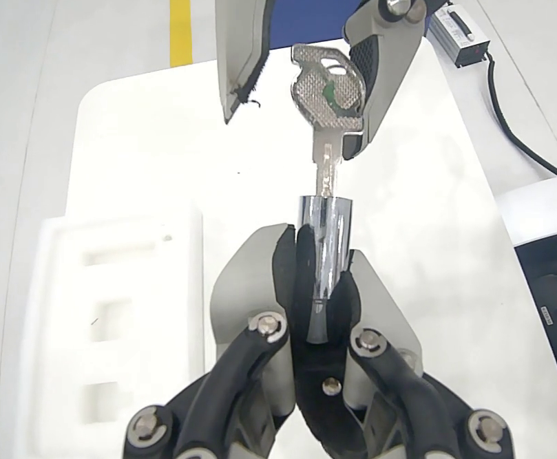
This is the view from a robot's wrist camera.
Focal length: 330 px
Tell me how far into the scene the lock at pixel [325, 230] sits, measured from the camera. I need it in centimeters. The lock at pixel [325, 230] sits about 10.8 cm away.
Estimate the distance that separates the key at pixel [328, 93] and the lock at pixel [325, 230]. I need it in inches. Around 1.9 in.
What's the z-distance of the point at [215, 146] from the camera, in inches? It's about 20.5 in away.
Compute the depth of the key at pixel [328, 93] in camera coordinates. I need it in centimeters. I'd say 11.5 cm.
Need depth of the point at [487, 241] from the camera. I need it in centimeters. I'd estimate 39.1 cm.
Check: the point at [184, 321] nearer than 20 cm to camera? no
